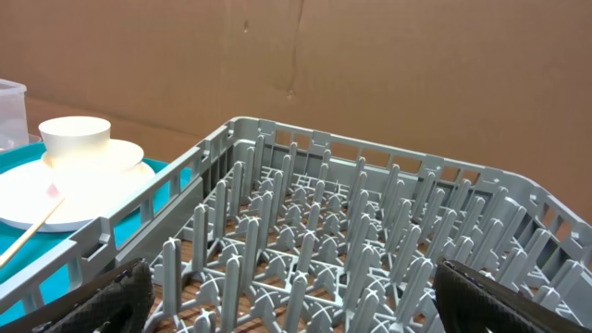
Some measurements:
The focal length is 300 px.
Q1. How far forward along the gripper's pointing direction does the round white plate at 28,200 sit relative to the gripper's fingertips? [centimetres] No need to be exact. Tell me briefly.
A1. I'd say 22 cm.

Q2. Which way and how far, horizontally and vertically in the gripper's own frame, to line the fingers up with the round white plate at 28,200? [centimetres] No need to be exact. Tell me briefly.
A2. Move the gripper 31 cm left and 11 cm down.

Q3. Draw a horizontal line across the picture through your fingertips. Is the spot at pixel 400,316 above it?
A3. No.

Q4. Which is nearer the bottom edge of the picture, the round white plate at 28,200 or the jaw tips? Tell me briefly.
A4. The jaw tips are closer to the bottom edge than the round white plate at 28,200.

